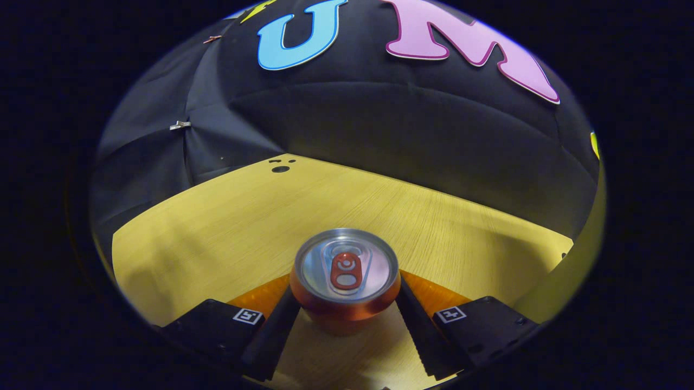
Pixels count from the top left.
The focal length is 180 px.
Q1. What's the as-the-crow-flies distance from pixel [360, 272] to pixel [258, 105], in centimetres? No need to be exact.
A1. 61 centimetres

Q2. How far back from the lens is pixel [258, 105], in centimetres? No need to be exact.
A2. 44 centimetres

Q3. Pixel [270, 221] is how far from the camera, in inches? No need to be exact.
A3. 11 inches

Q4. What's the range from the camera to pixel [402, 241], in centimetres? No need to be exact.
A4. 25 centimetres

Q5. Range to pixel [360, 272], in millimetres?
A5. 86 millimetres

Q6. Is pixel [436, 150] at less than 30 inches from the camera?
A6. yes

